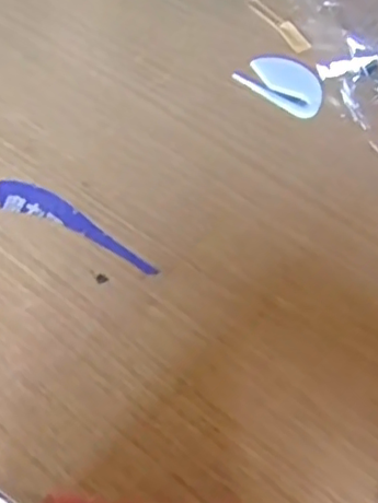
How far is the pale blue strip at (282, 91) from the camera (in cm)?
50.7
